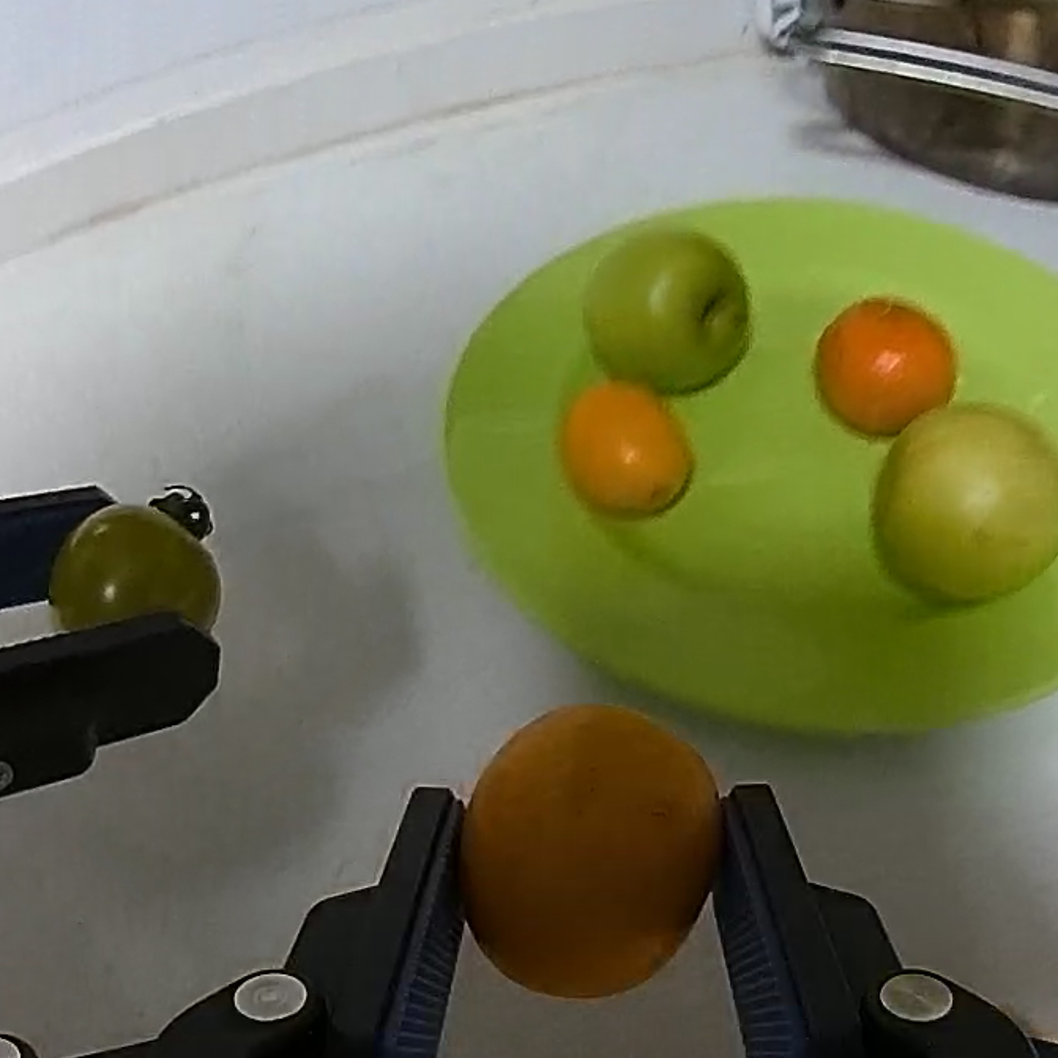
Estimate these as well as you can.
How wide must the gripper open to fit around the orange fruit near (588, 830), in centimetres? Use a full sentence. For the orange fruit near (588, 830), the width is 2.9 centimetres.
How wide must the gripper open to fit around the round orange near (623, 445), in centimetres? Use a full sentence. For the round orange near (623, 445), the width is 3.5 centimetres.
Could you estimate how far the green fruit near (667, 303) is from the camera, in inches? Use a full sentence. Along the camera's viewing axis, the green fruit near (667, 303) is 10.7 inches out.
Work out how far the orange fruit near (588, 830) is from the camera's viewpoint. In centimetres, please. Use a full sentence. The camera is separated from the orange fruit near (588, 830) by 10.2 centimetres.
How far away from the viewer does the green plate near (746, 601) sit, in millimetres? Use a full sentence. From the lens, the green plate near (746, 601) is about 244 millimetres away.
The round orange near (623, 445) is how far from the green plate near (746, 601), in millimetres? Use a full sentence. The vector from the green plate near (746, 601) to the round orange near (623, 445) has a length of 51 millimetres.
